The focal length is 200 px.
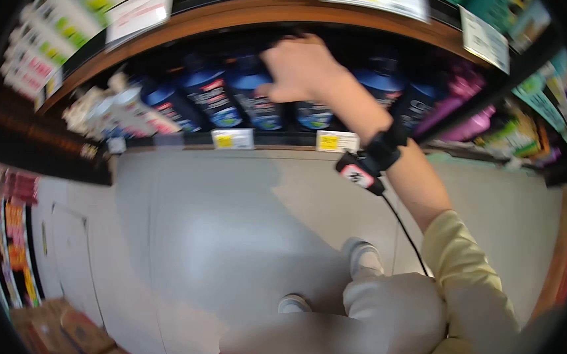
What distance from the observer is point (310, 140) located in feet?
1.646

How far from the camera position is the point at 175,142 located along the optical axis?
0.470 metres

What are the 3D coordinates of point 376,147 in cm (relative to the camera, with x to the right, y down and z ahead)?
(9.8, -3.1, 19.7)

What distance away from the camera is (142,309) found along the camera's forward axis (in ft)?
1.710

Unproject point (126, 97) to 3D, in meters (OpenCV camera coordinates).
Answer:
(-0.318, -0.162, 0.296)

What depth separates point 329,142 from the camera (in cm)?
43.8

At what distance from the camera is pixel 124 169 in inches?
23.30

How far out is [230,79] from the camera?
29.5 cm

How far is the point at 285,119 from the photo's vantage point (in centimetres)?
44.7

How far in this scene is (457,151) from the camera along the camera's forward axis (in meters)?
0.387

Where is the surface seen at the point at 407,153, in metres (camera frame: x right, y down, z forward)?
(0.128, -0.025, 0.181)

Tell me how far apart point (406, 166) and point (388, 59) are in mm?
159

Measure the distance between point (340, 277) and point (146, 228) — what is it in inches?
25.38

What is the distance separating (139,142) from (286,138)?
478 mm

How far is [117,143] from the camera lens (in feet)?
1.586
